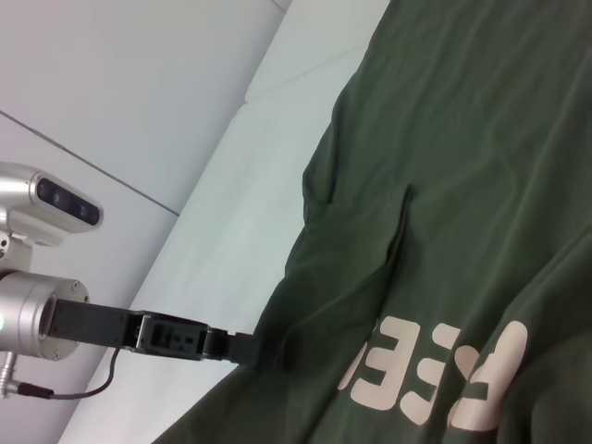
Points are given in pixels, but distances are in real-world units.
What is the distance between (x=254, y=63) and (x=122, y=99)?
0.758ft

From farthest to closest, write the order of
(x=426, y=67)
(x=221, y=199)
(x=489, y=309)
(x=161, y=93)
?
(x=161, y=93), (x=221, y=199), (x=426, y=67), (x=489, y=309)

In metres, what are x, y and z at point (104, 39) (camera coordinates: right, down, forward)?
(-0.284, -0.266, 0.815)

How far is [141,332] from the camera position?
0.34 metres

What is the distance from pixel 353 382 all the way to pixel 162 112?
2.092ft

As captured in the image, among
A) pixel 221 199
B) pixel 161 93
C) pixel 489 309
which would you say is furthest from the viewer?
pixel 161 93

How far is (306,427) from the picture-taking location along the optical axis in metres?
0.35

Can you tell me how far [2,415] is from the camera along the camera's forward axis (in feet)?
2.49

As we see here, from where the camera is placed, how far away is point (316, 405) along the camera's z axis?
1.148 ft

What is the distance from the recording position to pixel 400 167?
1.363 feet

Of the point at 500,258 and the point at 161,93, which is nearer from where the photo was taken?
the point at 500,258

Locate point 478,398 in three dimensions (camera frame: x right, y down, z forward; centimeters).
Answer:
(7.5, 7.3, 23.8)

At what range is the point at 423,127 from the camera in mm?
420

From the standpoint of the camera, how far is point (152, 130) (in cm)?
85.4

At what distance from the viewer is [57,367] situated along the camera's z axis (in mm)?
793

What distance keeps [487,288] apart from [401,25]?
0.33 metres

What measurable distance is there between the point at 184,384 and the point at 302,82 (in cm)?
38.6

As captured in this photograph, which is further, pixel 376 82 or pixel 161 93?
pixel 161 93

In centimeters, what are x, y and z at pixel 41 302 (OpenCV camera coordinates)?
(-15.8, 4.8, 34.3)

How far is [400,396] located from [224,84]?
709 mm

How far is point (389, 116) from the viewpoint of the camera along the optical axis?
0.47 metres

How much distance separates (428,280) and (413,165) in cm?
10.5
